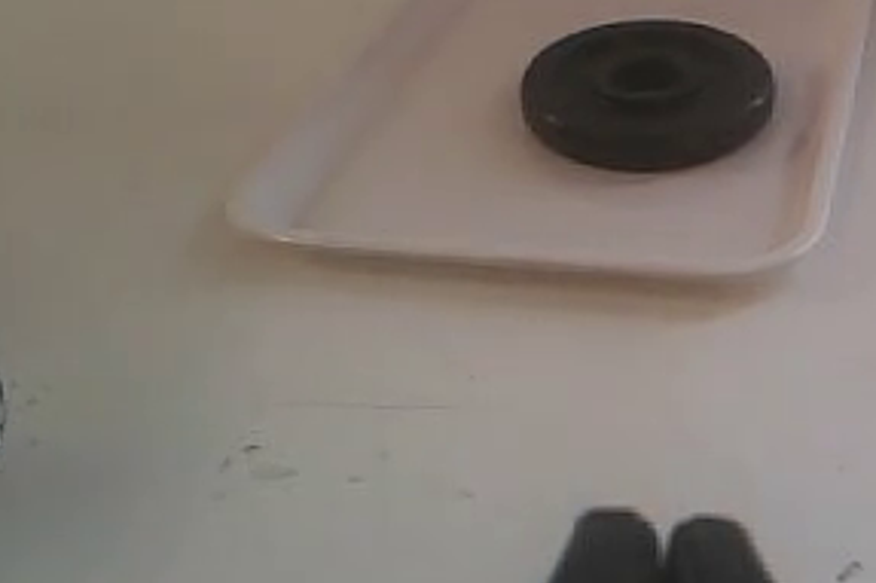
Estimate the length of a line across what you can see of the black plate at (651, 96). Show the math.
Real size ~ 9.3 cm
Edge pixels: (520, 96), (776, 96)
Size in pixels = 776 - 520 = 256 px
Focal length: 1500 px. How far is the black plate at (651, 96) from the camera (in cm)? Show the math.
Depth = focal length * real size / size in pixels = 1500 * 9.3 / 256 = 54.5 cm
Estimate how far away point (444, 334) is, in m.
0.45
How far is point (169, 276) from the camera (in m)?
0.49
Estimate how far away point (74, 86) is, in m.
0.60
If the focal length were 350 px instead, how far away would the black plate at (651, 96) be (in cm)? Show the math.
Depth = focal length * real size / size in pixels = 350 * 9.3 / 256 = 12.7 cm
